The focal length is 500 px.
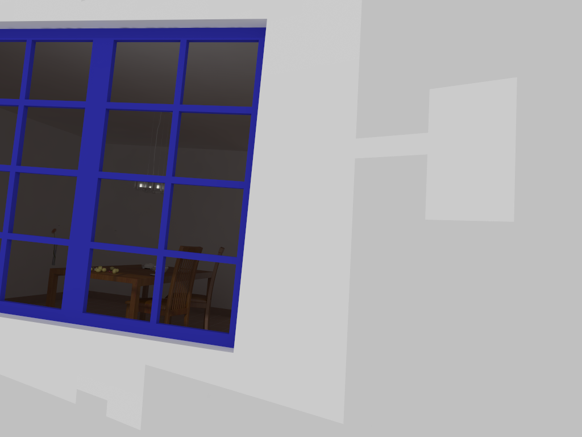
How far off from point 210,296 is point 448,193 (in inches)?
153

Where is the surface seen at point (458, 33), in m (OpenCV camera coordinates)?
(0.66, -0.73, 1.99)

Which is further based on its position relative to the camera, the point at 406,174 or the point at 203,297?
the point at 203,297

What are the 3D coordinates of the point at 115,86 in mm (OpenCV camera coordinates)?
(-1659, -1251, 4770)

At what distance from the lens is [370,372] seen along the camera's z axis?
77.8 inches

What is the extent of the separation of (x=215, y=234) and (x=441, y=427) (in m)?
6.07

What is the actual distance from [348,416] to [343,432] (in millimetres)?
67

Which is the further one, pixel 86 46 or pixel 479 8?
pixel 86 46

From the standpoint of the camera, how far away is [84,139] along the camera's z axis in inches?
95.9

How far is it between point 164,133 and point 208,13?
15.9 feet

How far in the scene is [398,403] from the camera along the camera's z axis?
194 cm

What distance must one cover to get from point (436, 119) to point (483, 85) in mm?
215

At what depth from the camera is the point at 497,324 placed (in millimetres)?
1882

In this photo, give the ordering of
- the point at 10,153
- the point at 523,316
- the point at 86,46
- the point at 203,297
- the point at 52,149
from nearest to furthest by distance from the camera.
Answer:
the point at 523,316
the point at 86,46
the point at 203,297
the point at 10,153
the point at 52,149

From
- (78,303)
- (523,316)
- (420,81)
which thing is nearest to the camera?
(523,316)

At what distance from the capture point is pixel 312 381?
6.65ft

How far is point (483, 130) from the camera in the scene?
1940 mm

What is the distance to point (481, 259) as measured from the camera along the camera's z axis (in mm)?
1911

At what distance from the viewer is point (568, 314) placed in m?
1.83

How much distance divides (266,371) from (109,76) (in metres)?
1.57

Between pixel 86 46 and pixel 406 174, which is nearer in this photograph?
pixel 406 174

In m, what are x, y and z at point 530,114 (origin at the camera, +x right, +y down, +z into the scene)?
(0.91, -0.39, 1.90)

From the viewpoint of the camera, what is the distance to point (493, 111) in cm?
194
